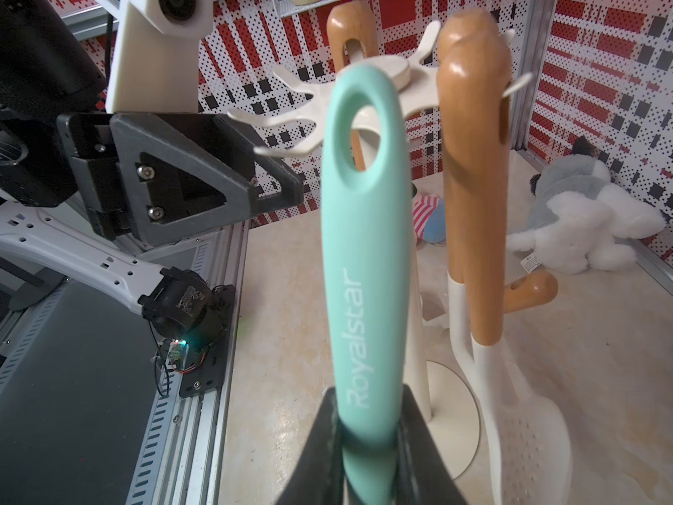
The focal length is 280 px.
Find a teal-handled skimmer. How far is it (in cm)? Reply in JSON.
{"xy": [364, 198], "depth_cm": 6.4}
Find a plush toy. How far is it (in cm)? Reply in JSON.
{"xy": [586, 213], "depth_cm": 41.0}
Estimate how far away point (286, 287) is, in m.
0.583
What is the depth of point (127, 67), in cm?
15.0
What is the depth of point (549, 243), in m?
0.447
